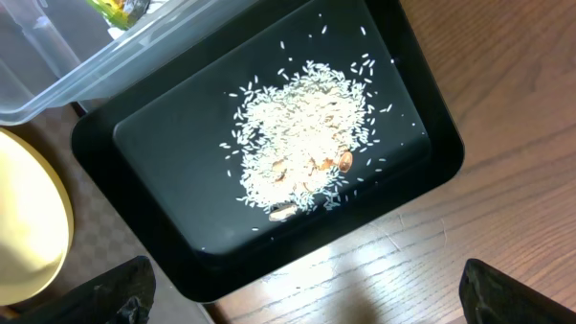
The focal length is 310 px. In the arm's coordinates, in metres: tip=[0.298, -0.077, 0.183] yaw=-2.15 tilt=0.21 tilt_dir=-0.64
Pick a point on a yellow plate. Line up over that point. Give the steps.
Yellow plate: at (36, 221)
Going straight down, the gripper lands at: (301, 164)
Error right in the image ≈ -0.256 m
Error up in the image ≈ -0.060 m
Image right, in the arm's axes = (cos(yaw), sin(yaw)) = (cos(-2.15), sin(-2.15)) = (-0.547, -0.837)
Image up, in the arm's axes = (-sin(yaw), cos(yaw)) = (0.837, -0.547)
Move = error right * image right + error up * image up = -0.256 * (-0.547, -0.837) + (-0.060) * (0.837, -0.547) = (0.090, 0.247) m
New position = tip + move = (0.298, -0.077) + (0.090, 0.247) = (0.388, 0.170) m
Length of the move = sqrt(0.090^2 + 0.247^2) = 0.263 m
Lined up before moving (within 0.02 m)? 0.263 >= 0.02, so no
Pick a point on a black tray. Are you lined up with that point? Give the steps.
Black tray: at (149, 154)
Going straight down, the gripper lands at: (301, 164)
Error right in the image ≈ -0.138 m
Error up in the image ≈ 0.006 m
Image right, in the arm's axes = (cos(yaw), sin(yaw)) = (cos(-2.15), sin(-2.15)) = (-0.547, -0.837)
Image up, in the arm's axes = (-sin(yaw), cos(yaw)) = (0.837, -0.547)
Move = error right * image right + error up * image up = -0.138 * (-0.547, -0.837) + 0.006 * (0.837, -0.547) = (0.081, 0.112) m
New position = tip + move = (0.298, -0.077) + (0.081, 0.112) = (0.379, 0.035) m
Length of the move = sqrt(0.081^2 + 0.112^2) = 0.138 m
Lined up (within 0.02 m)? 0.138 >= 0.02, so no
